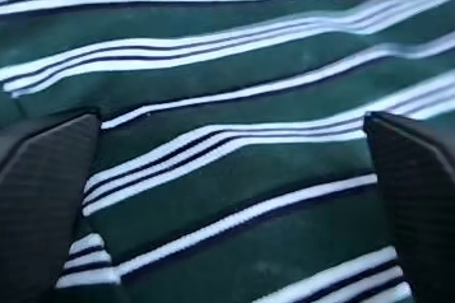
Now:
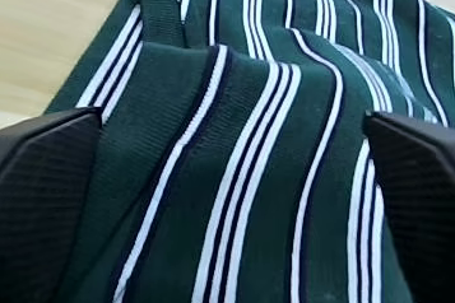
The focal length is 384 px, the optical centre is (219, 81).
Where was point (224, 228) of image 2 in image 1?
moved
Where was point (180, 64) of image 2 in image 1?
moved
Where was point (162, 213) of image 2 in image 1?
moved
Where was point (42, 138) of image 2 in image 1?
on the gripper
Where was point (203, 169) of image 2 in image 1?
moved
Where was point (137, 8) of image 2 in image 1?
moved
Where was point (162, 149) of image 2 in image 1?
moved
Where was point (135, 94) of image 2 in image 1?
moved
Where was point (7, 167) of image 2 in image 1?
on the gripper
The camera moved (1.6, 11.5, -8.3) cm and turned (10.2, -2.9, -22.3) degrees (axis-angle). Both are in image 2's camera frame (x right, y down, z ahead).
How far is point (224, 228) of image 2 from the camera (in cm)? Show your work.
Match in image 1: it moved, so can't triangulate
Depth: about 9.7 cm
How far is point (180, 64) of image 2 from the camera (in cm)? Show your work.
Match in image 1: it moved, so can't triangulate
Depth: about 12.1 cm
